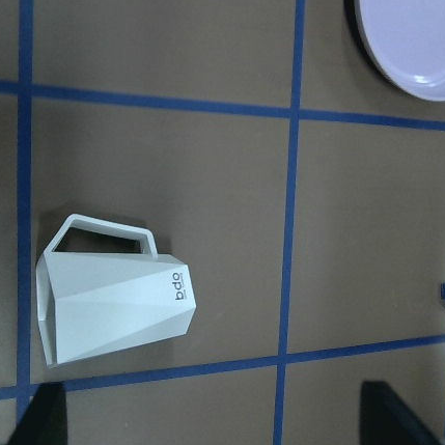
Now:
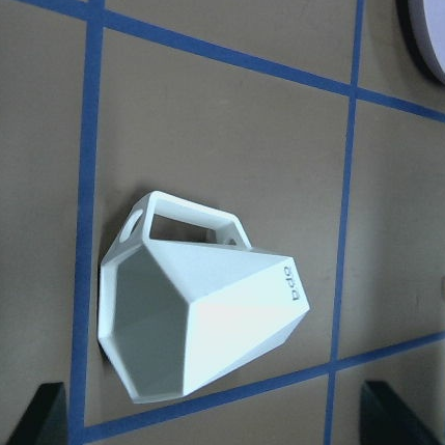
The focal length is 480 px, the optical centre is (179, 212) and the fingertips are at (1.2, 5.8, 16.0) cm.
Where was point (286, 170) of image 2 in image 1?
[217, 189]
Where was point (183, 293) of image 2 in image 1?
[54, 292]
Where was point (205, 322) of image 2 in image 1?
[71, 314]
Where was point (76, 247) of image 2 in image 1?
[17, 255]
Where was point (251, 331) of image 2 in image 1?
[122, 322]
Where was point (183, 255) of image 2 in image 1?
[70, 264]
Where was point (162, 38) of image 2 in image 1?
[85, 97]
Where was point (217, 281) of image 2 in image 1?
[92, 284]
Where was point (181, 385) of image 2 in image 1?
[56, 356]
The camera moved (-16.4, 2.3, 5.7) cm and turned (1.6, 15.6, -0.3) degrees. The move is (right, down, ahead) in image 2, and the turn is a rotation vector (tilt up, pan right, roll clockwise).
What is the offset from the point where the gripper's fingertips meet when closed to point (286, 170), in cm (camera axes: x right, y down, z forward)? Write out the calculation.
In image 1: (217, 189)
Lens distortion: small
Corrected for the turn = (217, 189) rotated by (-1.6, -15.6, 0.3) degrees = (85, 202)
Parallax in x = 85 - 286 = -201 px
Pixels from centre = 85 - 179 = -94 px
Depth = (focal length · move right - pixels from centre · move ahead) / parallax = (480 · (-16.4) - (-94) · 5.7) / (-201) = (-7872 - (-535.8)) / (-201) = -7336.2 / (-201) = 36.5 cm
Right of the camera = (x - centre x) · depth / focal length = (286 - 179) · 36.5 / 480 = 8.1 cm
Down from the camera = (y - centre y) · depth / focal length = (170 - 212) · 36.5 / 480 = -3.2 cm
Offset = (right, down, depth) - fingertips = (8.1, -3.2, 36.5) - (1.2, 5.8, 16.0) = (6.9, -9.0, 20.5) cm
Between the fingers? no
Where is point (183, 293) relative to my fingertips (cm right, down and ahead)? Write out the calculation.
In image 1: (54, 292)
Lens distortion: small
Corrected for the turn = (54, 292) rotated by (-1.6, -15.6, 0.3) degrees = (-102, 315)
Parallax in x = -102 - 183 = -285 px
Pixels from centre = -102 - 179 = -281 px
Depth = (focal length · move right - pixels from centre · move ahead) / parallax = (480 · (-16.4) - (-281) · 5.7) / (-285) = (-7872 - (-1601.7)) / (-285) = -6270.3 / (-285) = 22.0 cm
Right of the camera = (x - centre x) · depth / focal length = (183 - 179) · 22.0 / 480 = 0.2 cm
Down from the camera = (y - centre y) · depth / focal length = (293 - 212) · 22.0 / 480 = 3.7 cm
Offset = (right, down, depth) - fingertips = (0.2, 3.7, 22.0) - (1.2, 5.8, 16.0) = (-1.0, -2.1, 6.0) cm
Between the fingers? no
